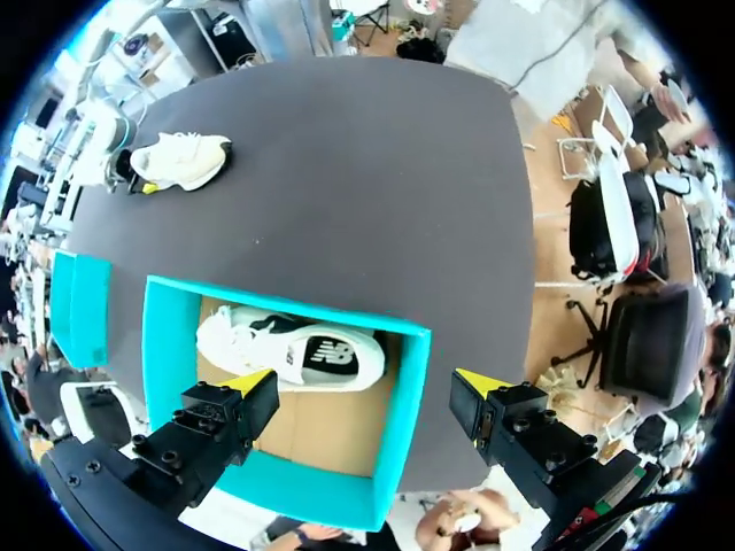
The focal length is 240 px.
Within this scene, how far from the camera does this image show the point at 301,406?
13.66 inches

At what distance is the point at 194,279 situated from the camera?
0.379 metres

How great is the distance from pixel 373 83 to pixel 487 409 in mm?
611

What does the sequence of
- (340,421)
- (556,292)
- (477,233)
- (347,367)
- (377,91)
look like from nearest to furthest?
(347,367)
(340,421)
(477,233)
(377,91)
(556,292)

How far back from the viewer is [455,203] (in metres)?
0.385

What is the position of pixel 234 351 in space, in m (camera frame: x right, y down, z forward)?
(-0.173, 0.094, 0.280)

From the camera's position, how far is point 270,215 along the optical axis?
388 mm

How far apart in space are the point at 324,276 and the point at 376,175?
0.195m

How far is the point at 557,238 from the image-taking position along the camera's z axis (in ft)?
3.668

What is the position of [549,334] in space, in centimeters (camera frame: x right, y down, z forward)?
(104.2, 30.3, 106.2)

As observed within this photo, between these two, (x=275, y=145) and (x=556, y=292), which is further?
(x=556, y=292)

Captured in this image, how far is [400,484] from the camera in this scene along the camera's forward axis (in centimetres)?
33.1

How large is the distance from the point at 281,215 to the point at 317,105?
0.888 feet

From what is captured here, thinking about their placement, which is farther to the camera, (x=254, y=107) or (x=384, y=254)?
(x=254, y=107)

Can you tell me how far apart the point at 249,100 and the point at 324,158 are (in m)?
0.310

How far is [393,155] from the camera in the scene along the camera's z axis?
396 mm

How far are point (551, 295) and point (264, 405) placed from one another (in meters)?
1.486

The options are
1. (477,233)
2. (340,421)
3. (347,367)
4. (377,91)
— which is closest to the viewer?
(347,367)

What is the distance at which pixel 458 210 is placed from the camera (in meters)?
0.383

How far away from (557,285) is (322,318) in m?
1.246

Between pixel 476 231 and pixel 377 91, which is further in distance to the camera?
pixel 377 91

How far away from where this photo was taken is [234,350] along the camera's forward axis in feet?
0.917

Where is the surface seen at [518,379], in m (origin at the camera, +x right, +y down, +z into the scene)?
(0.277, 0.178, 0.351)
